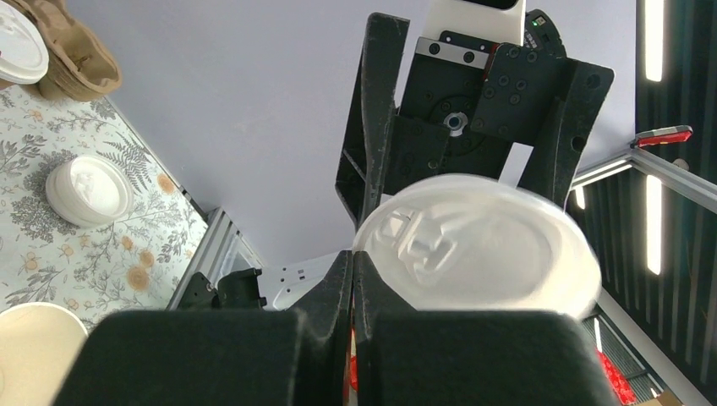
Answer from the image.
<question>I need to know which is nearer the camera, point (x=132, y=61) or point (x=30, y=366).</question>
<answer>point (x=30, y=366)</answer>
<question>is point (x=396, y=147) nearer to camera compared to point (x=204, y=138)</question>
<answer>Yes.</answer>
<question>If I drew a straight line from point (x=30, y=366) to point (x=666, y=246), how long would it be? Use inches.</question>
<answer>152.2</answer>
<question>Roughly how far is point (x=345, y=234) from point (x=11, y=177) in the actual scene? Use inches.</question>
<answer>24.7</answer>
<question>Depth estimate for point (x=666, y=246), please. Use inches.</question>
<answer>116.6</answer>
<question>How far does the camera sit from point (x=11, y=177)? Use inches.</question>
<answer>16.5</answer>
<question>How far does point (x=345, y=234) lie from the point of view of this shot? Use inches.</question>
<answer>36.1</answer>
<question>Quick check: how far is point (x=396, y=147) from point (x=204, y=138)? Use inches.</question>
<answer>25.3</answer>
